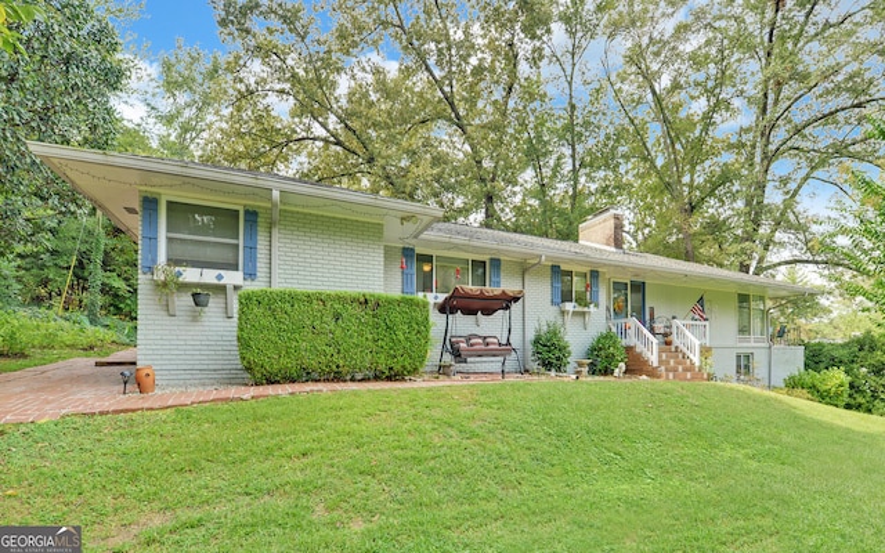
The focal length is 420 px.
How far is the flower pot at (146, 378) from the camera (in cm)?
580.9
